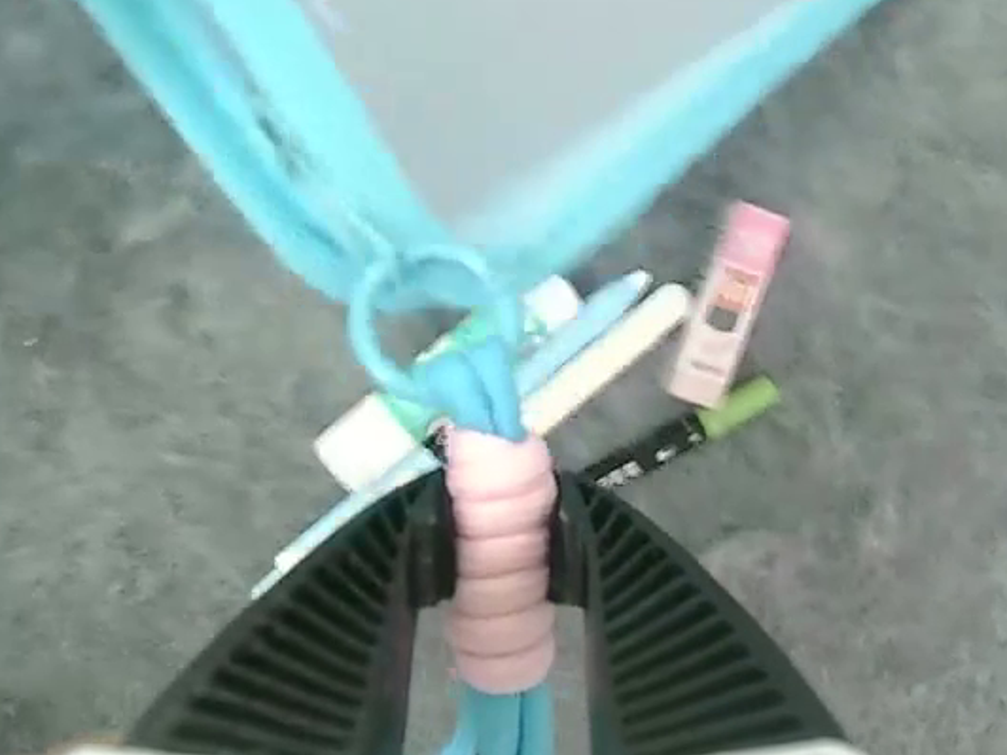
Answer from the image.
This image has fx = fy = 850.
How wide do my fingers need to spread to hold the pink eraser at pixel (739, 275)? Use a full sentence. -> The real width of the pink eraser at pixel (739, 275) is roughly 1.8 centimeters.
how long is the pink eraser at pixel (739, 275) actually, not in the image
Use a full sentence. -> In real life, the pink eraser at pixel (739, 275) is about 6.1 centimeters long.
